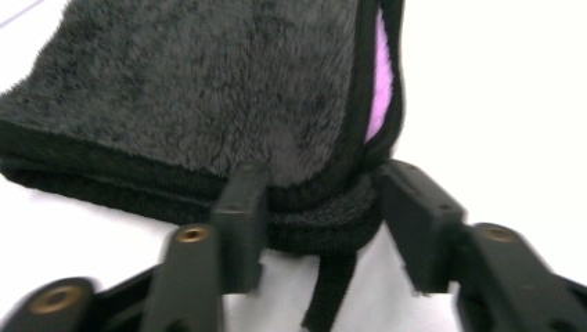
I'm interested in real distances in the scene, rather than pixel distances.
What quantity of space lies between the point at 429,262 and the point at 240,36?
0.11m

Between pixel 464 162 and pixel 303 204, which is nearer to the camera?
pixel 303 204

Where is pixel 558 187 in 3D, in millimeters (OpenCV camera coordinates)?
(107, 9, 120)

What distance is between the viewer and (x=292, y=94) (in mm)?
114

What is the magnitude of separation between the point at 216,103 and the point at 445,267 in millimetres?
91

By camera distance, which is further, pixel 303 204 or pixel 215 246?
pixel 303 204

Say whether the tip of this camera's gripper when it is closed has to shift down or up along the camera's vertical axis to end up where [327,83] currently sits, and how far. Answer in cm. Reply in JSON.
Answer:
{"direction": "up", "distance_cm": 3.9}

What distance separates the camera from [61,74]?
0.386 ft

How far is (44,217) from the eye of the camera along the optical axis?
11.6 cm

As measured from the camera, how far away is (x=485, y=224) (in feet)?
0.22

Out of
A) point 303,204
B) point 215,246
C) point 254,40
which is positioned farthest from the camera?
point 254,40

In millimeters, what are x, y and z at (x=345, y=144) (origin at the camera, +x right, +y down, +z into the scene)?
(18, -8, 106)

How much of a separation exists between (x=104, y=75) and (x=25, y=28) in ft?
0.25

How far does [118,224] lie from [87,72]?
0.06 m

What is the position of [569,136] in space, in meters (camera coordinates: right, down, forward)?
(0.119, -0.013, 0.129)

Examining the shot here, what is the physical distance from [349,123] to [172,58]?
75 millimetres

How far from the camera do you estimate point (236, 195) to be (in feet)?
0.25

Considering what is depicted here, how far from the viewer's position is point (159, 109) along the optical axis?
4.40 inches

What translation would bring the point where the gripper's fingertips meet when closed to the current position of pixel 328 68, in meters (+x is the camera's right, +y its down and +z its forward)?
(0.004, -0.046, 0.005)

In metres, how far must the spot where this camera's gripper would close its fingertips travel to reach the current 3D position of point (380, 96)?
0.04

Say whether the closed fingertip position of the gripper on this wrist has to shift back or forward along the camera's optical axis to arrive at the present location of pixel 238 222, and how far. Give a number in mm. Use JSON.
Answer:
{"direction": "back", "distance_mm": 45}

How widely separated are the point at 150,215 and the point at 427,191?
96 millimetres

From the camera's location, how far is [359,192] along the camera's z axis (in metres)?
0.10

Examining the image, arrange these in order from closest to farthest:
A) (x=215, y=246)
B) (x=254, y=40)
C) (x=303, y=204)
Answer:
(x=215, y=246), (x=303, y=204), (x=254, y=40)

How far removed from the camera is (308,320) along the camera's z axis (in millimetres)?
101

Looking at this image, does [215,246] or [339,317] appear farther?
[339,317]

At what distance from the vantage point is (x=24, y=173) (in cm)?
11.1
